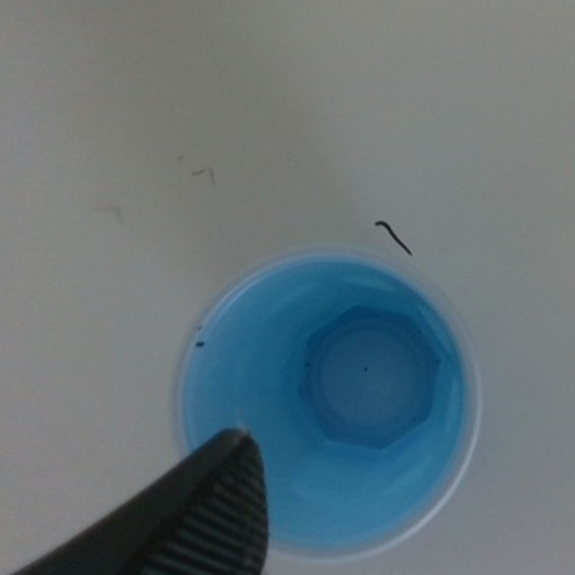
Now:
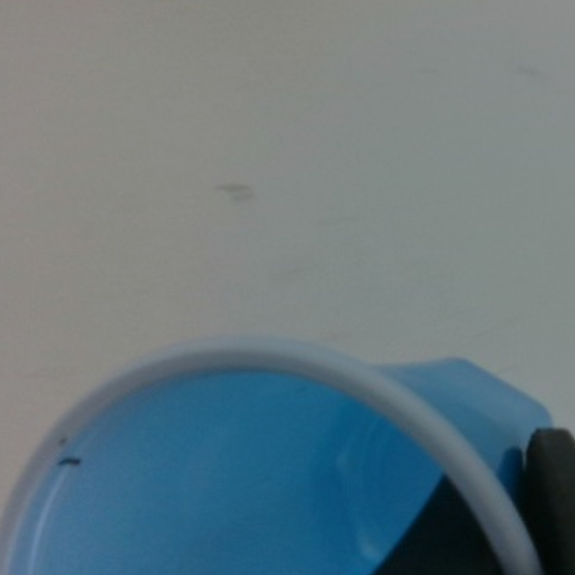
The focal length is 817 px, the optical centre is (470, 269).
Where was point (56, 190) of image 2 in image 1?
out of view
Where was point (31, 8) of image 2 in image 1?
out of view
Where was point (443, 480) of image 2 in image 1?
on the gripper
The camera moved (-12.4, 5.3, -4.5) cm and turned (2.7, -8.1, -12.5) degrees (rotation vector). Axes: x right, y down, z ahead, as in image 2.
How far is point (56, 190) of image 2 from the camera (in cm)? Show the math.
Same point in image 1: out of view, so can't triangulate
Estimated depth ~ 35.5 cm
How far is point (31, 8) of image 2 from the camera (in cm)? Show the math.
Same point in image 1: out of view, so can't triangulate
Estimated depth ~ 36.4 cm
